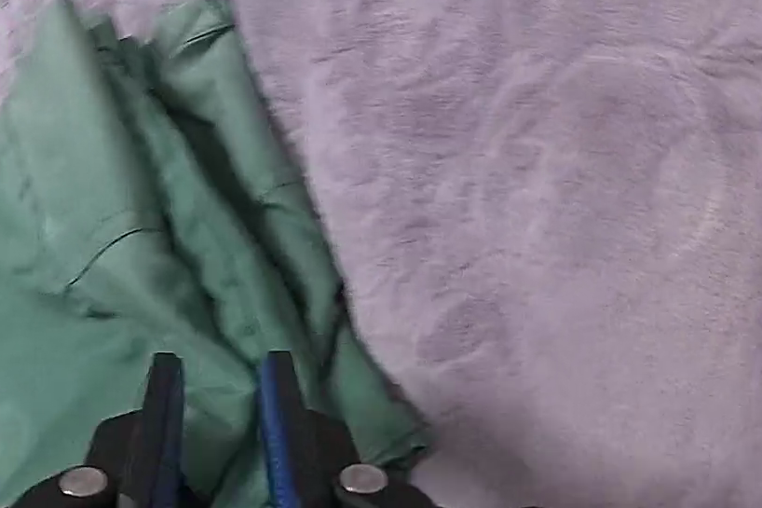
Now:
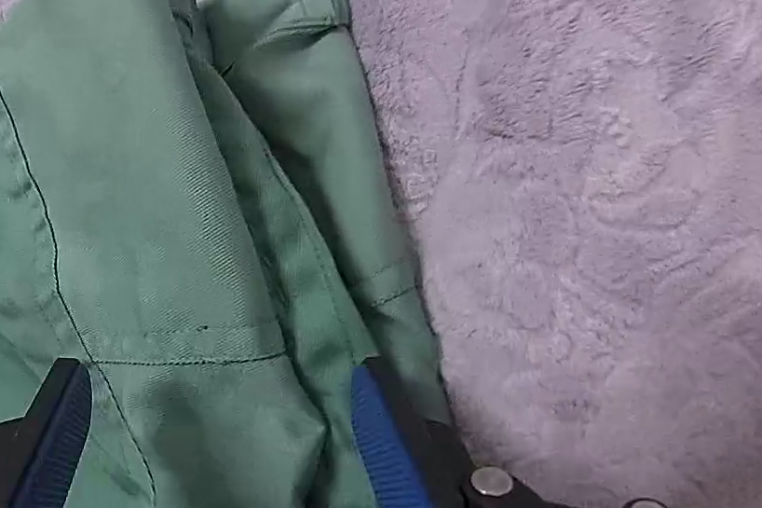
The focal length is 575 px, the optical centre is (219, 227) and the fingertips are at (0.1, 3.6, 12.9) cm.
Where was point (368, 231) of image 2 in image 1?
[249, 157]
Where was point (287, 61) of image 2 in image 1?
[194, 61]
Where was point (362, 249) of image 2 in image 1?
[246, 169]
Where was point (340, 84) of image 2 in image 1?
[222, 69]
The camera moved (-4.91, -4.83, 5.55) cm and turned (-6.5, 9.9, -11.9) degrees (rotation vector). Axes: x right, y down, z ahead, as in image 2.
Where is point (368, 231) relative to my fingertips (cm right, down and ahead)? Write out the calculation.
Same point in image 1: (249, 157)
Lens distortion: small
With the camera's turn undone = (249, 157) rotated by (6.5, -9.9, 11.9) degrees = (171, 87)
Parallax in x = 171 - 368 = -197 px
Pixels from centre = 171 - 219 = -48 px
Depth = (focal length * move right - pixels from centre * move ahead) / parallax = (575 * (-4.91) - (-48) * 5.55) / (-197) = (-2823.25 - (-266.4)) / (-197) = -2556.85 / (-197) = 13.0 cm
Right of the camera = (x - centre x) * depth / focal length = (368 - 219) * 13.0 / 575 = 3.4 cm
Down from the camera = (y - centre y) * depth / focal length = (231 - 227) * 13.0 / 575 = 0.1 cm
From the fingertips = (right, down, depth) - fingertips = (3.4, 0.1, 13.0) - (0.1, 3.6, 12.9) = (3.3, -3.5, 0.1) cm
Is that point where the fingertips would close? no
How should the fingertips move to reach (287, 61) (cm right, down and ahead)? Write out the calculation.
Same point in image 1: (194, 61)
Lens distortion: small
With the camera's turn undone = (194, 61) rotated by (6.5, -9.9, 11.9) degrees = (135, -28)
Parallax in x = 135 - 287 = -152 px
Pixels from centre = 135 - 219 = -84 px
Depth = (focal length * move right - pixels from centre * move ahead) / parallax = (575 * (-4.91) - (-84) * 5.55) / (-152) = (-2823.25 - (-466.2)) / (-152) = -2357.05 / (-152) = 15.5 cm
Right of the camera = (x - centre x) * depth / focal length = (287 - 219) * 15.5 / 575 = 1.8 cm
Down from the camera = (y - centre y) * depth / focal length = (61 - 227) * 15.5 / 575 = -4.5 cm
From the fingertips = (right, down, depth) - fingertips = (1.8, -4.5, 15.5) - (0.1, 3.6, 12.9) = (1.7, -8.1, 2.6) cm
Is that point where the fingertips would close? no
